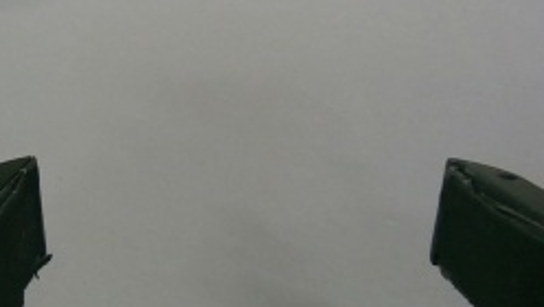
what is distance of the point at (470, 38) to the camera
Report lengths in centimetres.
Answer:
That's 22.3cm.
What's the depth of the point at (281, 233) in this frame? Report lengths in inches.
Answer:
The camera is 6.3in from the point at (281, 233).
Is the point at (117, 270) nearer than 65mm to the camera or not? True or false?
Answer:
false
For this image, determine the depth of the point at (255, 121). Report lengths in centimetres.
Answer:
Its depth is about 18.5cm.
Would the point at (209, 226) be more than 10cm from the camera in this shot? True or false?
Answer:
true
